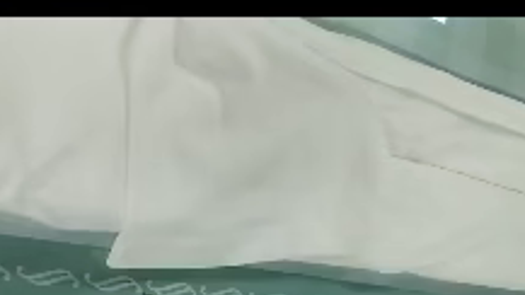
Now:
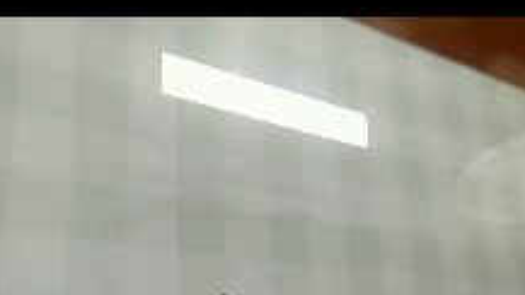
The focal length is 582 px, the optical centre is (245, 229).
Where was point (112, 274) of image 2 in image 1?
[250, 126]
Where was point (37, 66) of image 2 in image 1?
out of view
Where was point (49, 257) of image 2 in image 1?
[196, 98]
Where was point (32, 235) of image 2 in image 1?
[182, 73]
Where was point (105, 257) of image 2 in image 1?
[246, 107]
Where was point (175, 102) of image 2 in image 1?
out of view
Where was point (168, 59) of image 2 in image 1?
out of view
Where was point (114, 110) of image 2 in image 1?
out of view
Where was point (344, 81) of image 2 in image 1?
out of view
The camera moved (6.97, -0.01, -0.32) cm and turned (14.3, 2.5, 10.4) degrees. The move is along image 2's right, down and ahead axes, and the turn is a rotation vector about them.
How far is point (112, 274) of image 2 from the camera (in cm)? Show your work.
In image 1: (250, 126)
Lens distortion: small
With the camera's turn undone = (250, 126) rotated by (-14.3, -2.5, -10.4) degrees = (219, 275)
Parallax in x = 219 - 112 = 107 px
Pixels from centre = 219 - 245 = -26 px
Depth = (focal length × move right - pixels from centre × move ahead) / parallax = (582 × 6.97 - (-26) × (-0.32)) / 107 = (4056.54 - 8.32) / 107 = 4048.22 / 107 = 37.8 cm
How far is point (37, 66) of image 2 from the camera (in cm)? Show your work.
In image 1: out of view, so can't triangulate
Depth by eye ≈ 38.4 cm
